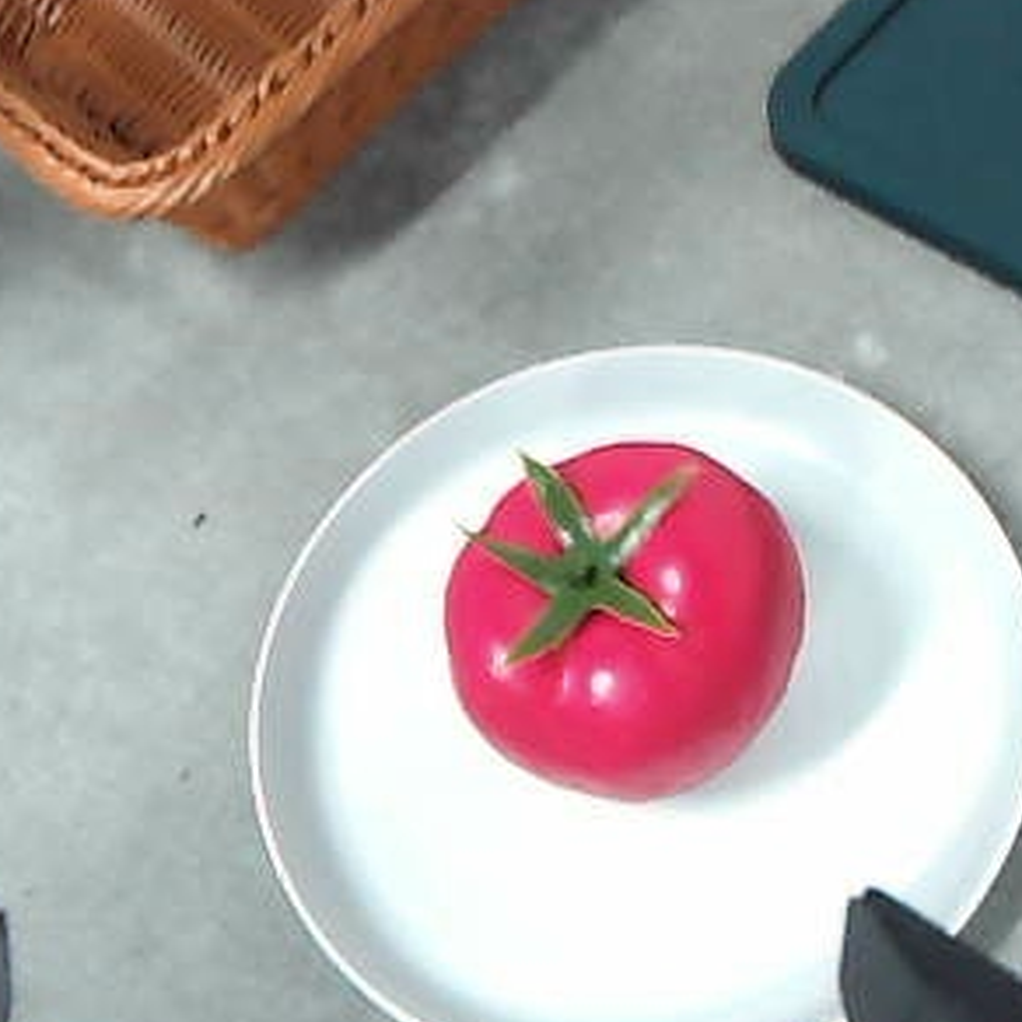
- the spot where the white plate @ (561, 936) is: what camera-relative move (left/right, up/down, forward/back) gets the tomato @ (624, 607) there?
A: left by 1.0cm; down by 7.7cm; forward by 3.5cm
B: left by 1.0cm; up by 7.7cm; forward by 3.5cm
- A
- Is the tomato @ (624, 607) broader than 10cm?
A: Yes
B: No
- B
